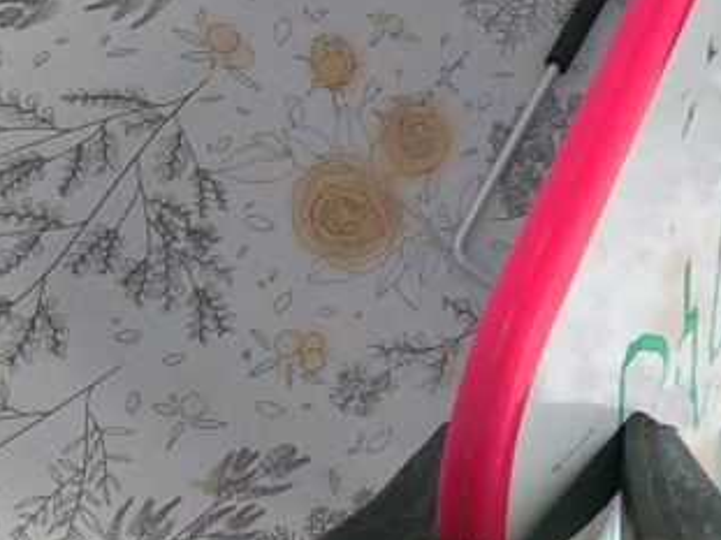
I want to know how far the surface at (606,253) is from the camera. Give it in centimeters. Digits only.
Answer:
10.8
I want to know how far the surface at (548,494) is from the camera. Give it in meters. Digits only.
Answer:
0.110
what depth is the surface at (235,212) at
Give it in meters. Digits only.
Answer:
0.350
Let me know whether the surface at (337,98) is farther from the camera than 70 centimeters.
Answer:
no
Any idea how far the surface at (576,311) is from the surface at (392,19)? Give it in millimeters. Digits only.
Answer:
295
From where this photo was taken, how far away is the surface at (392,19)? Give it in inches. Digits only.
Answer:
15.1
